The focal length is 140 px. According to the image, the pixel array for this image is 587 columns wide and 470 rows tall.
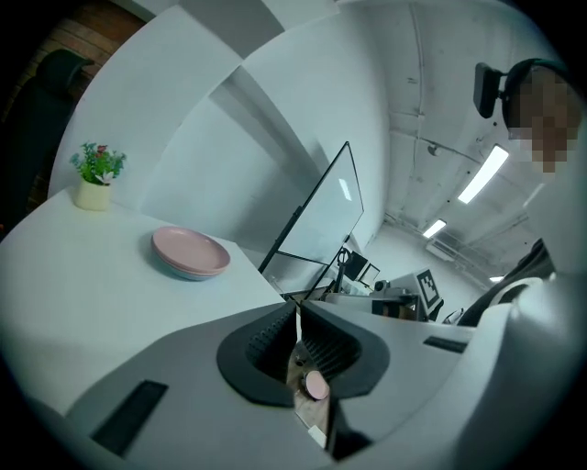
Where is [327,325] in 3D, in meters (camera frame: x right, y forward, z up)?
(0.018, 0.071, -0.053)

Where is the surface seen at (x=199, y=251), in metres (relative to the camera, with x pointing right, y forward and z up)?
(-0.347, 0.437, -0.060)

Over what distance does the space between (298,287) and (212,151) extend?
2218 millimetres

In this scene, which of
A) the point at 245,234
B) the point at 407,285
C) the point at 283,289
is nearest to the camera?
the point at 407,285

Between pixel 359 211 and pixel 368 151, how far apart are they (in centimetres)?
78.7

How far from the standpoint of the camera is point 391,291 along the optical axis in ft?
0.60

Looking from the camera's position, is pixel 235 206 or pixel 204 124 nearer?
pixel 204 124

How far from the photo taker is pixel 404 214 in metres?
3.69

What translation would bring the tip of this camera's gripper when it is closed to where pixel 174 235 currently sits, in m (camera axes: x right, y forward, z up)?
(-0.430, 0.281, 0.050)

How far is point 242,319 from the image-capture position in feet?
0.23

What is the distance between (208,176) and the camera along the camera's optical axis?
0.65 metres

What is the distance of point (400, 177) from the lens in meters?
2.48

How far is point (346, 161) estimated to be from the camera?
0.93 m

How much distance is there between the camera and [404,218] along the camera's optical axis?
3.85 metres

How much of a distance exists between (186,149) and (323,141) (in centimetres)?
87.4

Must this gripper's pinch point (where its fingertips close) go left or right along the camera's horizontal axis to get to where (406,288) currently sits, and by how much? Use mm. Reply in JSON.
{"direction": "right", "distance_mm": 156}

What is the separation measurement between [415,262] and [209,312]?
18.053 ft

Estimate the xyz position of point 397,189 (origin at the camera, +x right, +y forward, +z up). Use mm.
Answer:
(2506, 2887, 1113)

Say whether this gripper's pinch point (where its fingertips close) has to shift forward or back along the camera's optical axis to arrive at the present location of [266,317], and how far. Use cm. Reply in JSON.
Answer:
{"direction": "back", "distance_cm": 3.5}

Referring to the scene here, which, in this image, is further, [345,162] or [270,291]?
[345,162]

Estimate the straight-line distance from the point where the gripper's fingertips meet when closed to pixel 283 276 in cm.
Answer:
170.0

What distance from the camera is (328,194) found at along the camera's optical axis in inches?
38.66

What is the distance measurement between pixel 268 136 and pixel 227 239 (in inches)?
29.17

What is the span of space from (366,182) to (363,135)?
0.76 m

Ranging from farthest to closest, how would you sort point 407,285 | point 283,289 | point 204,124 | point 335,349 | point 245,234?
point 283,289
point 245,234
point 204,124
point 407,285
point 335,349

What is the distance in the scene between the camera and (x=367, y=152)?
145.6cm

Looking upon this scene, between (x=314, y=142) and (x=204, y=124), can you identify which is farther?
(x=314, y=142)
